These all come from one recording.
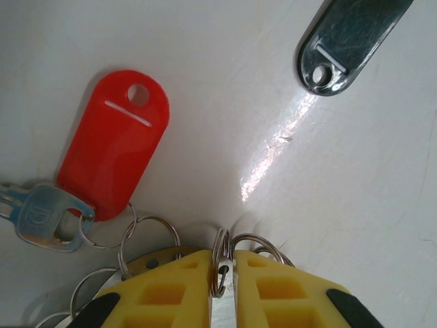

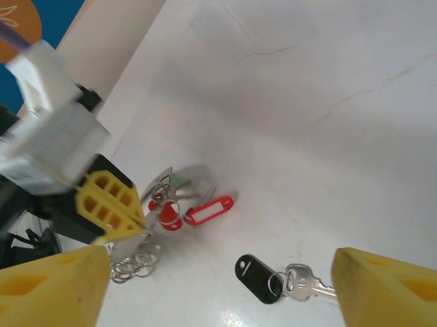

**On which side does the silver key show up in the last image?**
right

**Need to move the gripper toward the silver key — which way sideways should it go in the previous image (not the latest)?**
left

